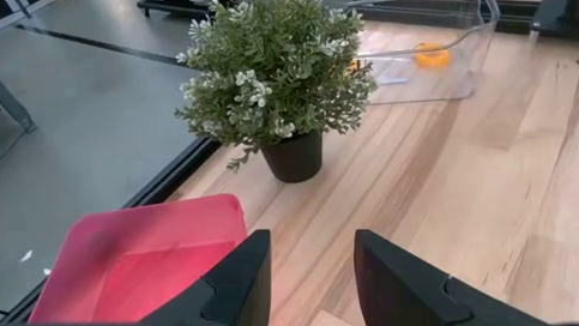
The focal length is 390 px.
<question>Would you say the surface at (408, 85) lies more than 0.4 m from where the camera is?
a: Yes
b: No</question>
<answer>a</answer>
<question>distance from the surface at (408, 85) to the surface at (329, 106)?
a: 0.178 m
b: 0.252 m</question>
<answer>b</answer>
<question>Is the gap between the camera and the surface at (429, 114) smaller than 0.23 m?
a: Yes
b: No</question>
<answer>b</answer>
<question>the surface at (282, 77) vs the surface at (116, 169), which is further away
a: the surface at (116, 169)
b: the surface at (282, 77)</question>
<answer>a</answer>
<question>The surface at (116, 169) from the surface at (566, 212), distance?
a: 1.951 m
b: 0.729 m
c: 1.193 m
d: 0.446 m</question>
<answer>a</answer>
<question>From where this photo was taken, how far away is the surface at (566, 212)?
a: 0.190 m
b: 0.380 m</question>
<answer>b</answer>
